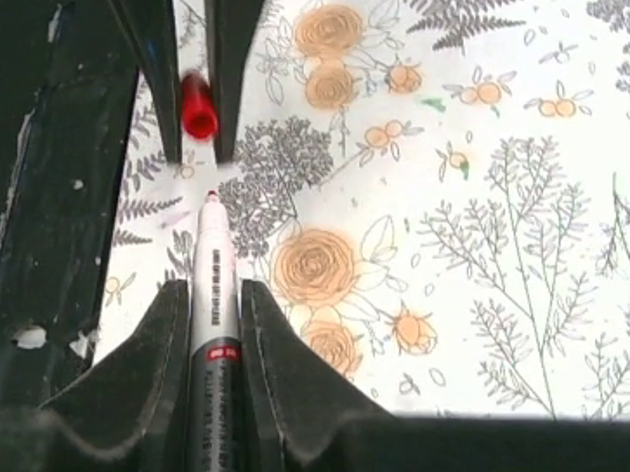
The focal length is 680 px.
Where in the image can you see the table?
(18, 222)

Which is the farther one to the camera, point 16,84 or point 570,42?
point 16,84

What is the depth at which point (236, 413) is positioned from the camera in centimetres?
10.1

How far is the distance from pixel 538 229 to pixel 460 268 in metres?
0.04

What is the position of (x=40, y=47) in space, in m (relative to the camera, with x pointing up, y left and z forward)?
(0.124, 0.180, 0.426)

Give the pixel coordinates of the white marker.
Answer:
(210, 361)

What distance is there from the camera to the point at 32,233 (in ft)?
1.20

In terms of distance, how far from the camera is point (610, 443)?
3.6 cm

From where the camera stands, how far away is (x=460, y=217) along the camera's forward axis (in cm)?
33.2

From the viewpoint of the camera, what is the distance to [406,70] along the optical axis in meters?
0.37

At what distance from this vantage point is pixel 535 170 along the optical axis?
1.104ft

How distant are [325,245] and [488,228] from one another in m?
0.07

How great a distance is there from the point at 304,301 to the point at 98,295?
10.8 cm

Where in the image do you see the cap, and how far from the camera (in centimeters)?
[198, 110], 21.8 centimeters

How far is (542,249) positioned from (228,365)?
0.24 m

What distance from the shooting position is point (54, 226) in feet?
1.20

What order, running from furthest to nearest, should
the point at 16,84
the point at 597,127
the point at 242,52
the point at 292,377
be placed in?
the point at 16,84, the point at 597,127, the point at 242,52, the point at 292,377

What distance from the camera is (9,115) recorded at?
1.326 feet

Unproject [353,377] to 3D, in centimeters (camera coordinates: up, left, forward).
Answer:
(-6.2, -1.6, 30.5)

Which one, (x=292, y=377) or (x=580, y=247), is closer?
(x=292, y=377)
